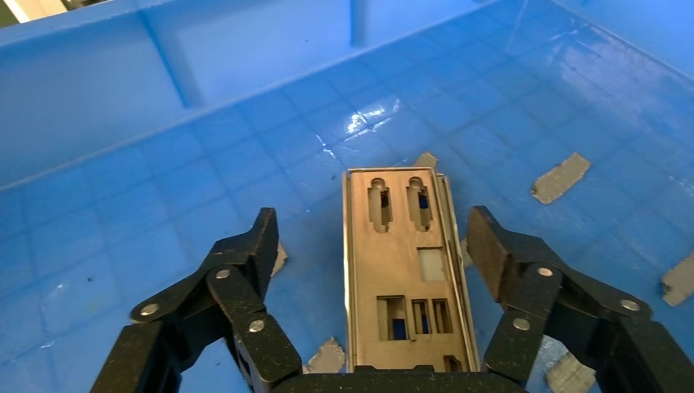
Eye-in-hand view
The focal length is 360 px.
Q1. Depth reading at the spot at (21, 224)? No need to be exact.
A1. The camera is separated from the spot at (21, 224) by 219 mm.

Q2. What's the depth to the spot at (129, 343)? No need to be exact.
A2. The depth of the spot at (129, 343) is 87 mm.

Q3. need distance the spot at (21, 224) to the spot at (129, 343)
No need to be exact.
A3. Measured in 3D, the distance from the spot at (21, 224) to the spot at (129, 343) is 199 mm.

